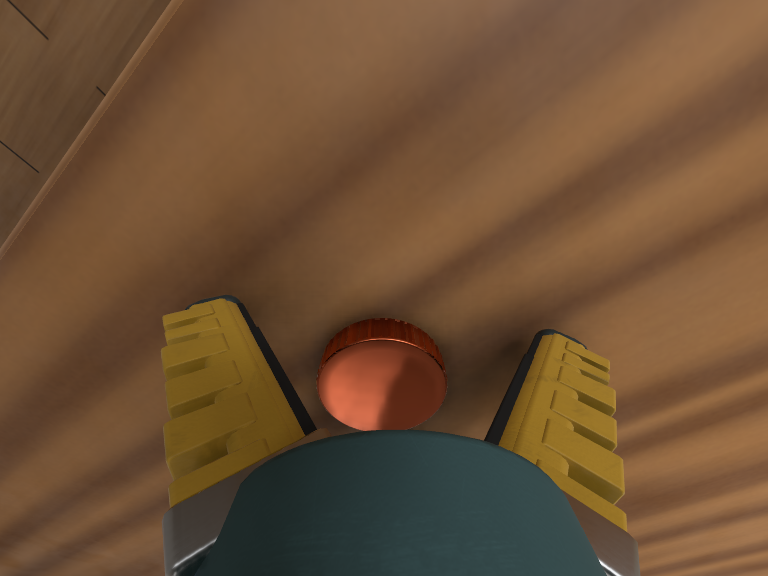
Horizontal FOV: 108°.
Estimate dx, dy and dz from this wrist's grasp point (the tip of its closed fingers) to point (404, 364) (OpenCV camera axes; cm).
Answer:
(0.6, 0.9, -0.1)

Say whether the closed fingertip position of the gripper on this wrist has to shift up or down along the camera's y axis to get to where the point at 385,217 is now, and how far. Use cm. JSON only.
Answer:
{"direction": "up", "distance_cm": 4.9}

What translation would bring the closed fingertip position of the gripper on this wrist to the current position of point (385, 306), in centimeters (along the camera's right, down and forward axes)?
(-0.2, -1.5, 0.4)

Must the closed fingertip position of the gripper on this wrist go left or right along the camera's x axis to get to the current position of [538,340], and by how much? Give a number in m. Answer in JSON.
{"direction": "right", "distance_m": 0.056}

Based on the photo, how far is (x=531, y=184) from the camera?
0.097 meters

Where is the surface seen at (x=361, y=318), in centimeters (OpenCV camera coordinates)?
(-1.0, 1.3, 12.3)

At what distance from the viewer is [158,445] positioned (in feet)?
0.536

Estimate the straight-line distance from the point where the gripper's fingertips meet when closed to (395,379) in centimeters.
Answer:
1.7

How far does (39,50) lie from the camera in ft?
2.474

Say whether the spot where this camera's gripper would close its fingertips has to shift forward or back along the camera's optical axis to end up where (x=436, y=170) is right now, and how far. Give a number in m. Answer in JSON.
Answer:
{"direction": "back", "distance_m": 0.021}

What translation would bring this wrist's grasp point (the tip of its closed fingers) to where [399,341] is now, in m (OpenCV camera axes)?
(0.004, -0.002, -0.006)

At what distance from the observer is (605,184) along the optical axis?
0.097m

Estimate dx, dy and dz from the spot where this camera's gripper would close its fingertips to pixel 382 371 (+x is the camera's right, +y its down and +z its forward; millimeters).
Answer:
(-3, 12, 1)

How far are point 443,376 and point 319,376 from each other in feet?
0.173

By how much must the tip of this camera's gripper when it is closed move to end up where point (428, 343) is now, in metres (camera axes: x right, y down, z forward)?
(0.017, 0.001, 0.002)

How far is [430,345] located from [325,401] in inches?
2.11

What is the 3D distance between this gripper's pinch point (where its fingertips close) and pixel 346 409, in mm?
40

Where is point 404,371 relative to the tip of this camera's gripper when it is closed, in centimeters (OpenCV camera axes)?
(0.6, 1.2, 0.1)

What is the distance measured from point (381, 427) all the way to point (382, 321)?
5.4 cm

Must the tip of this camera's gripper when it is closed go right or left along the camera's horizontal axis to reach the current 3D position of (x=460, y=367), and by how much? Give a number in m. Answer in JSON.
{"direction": "right", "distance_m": 0.035}
